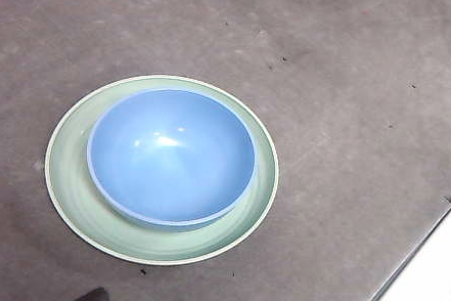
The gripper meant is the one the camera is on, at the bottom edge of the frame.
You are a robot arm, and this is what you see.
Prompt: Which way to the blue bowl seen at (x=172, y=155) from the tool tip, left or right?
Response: left

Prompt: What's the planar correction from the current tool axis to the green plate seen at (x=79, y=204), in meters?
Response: left 0.171m, down 0.078m

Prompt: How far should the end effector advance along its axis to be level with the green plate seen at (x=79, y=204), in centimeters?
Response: about 25.3cm

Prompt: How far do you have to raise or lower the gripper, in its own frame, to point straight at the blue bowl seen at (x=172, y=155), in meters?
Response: down 0.055m

